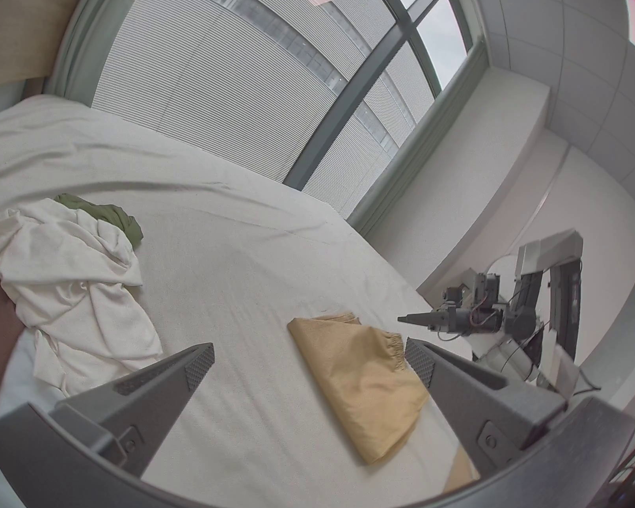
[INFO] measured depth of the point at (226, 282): 13.4 in
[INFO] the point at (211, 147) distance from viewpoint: 39.3 in
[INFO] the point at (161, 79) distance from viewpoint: 23.9 in
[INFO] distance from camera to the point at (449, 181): 68.5 in
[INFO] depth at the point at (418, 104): 59.4 in
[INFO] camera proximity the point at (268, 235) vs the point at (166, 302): The point at (166, 302)
